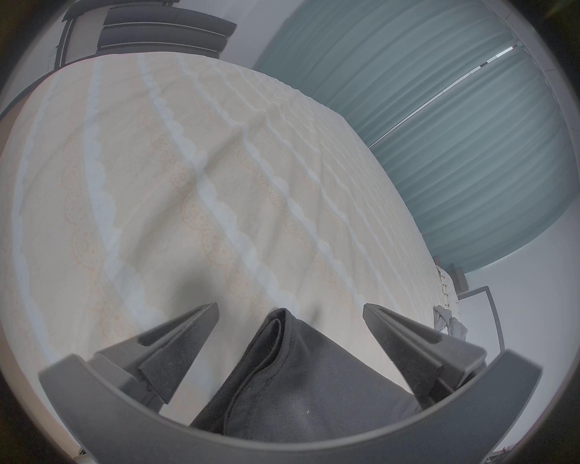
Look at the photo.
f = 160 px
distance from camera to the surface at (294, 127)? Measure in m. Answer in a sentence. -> In this image, the depth of the surface at (294, 127) is roughly 0.266 m.
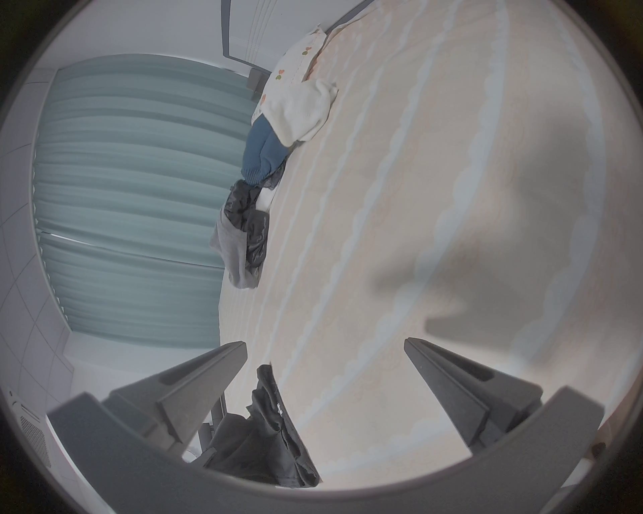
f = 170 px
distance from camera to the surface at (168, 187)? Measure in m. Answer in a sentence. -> In this image, the depth of the surface at (168, 187) is roughly 1.050 m.
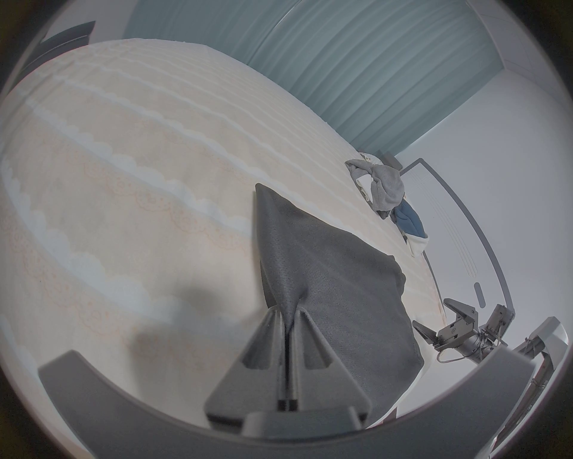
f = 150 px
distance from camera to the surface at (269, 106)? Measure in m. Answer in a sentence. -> In this image, the depth of the surface at (269, 106) is roughly 0.355 m.
